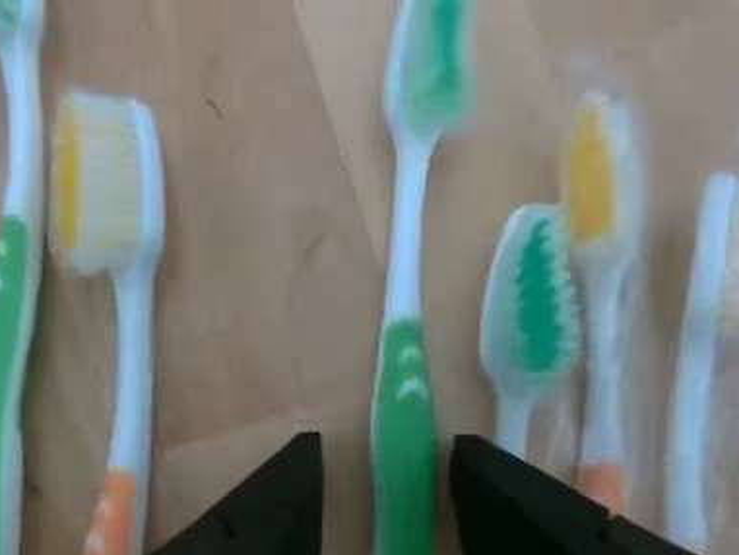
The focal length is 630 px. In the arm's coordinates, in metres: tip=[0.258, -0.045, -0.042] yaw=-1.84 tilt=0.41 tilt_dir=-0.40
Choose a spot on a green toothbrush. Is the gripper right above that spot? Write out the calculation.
Green toothbrush: at (404, 369)
Where the gripper would land: (382, 458)
Gap right in the image ≈ 0.003 m
Gap up in the image ≈ 0.015 m
Image right, in the arm's axes = (cos(yaw), sin(yaw)) = (cos(-1.84), sin(-1.84)) = (-0.266, -0.964)
Image up, in the arm's axes = (-sin(yaw), cos(yaw)) = (0.964, -0.266)
Move = gap right × image right + gap up × image up = 0.003 × (-0.266, -0.964) + 0.015 × (0.964, -0.266) = (0.014, -0.007) m
Target = tip + move = (0.258, -0.045) + (0.014, -0.007) = (0.272, -0.052) m
Distance to move = √(0.014² + (-0.007)²) = 0.016 m
Lined up (within 0.02 m)? 0.016 < 0.02, so yes
